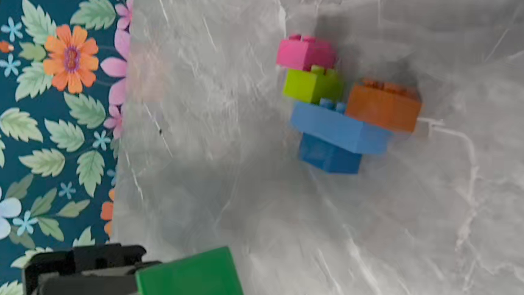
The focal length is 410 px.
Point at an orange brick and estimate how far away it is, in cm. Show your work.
Pixel: (386, 105)
Opposite edges: (349, 94), (418, 115)
Apparent span = √((418 − 349)² + (115 − 94)²) = 72 px
True span ≈ 4.2 cm
Depth = focal length × true span ÷ apparent span = 410 × 4.2 ÷ 72 = 23.9 cm
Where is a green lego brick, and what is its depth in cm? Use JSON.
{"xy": [208, 292], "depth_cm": 13.9}
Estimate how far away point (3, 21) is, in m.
0.62
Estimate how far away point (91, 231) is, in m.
0.76
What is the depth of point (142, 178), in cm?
59.8
